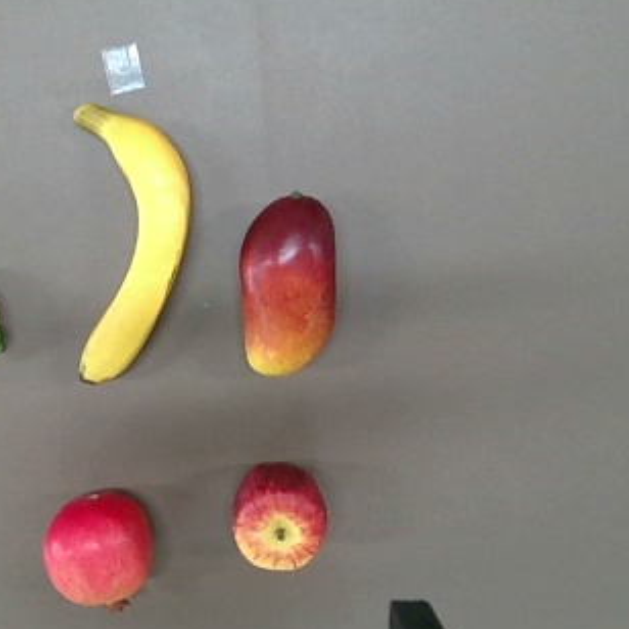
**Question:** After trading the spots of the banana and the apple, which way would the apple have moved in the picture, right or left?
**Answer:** left

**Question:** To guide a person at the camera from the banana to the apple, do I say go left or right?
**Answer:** right

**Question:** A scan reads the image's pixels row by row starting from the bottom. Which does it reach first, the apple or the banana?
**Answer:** the apple

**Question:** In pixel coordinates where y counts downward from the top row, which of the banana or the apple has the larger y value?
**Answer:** the apple

